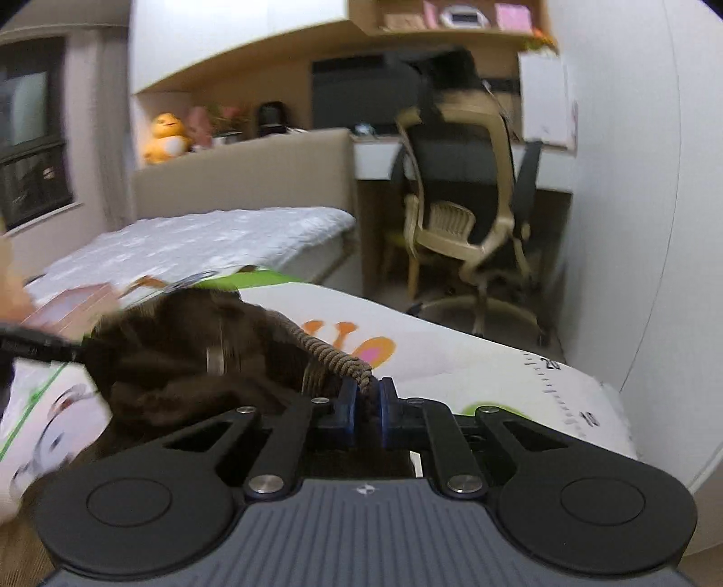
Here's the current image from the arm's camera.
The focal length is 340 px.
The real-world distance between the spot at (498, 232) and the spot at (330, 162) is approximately 72.4 centimetres.
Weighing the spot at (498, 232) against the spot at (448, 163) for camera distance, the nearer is the spot at (498, 232).
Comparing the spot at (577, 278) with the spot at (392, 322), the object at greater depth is the spot at (577, 278).
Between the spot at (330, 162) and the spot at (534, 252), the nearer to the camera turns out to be the spot at (534, 252).
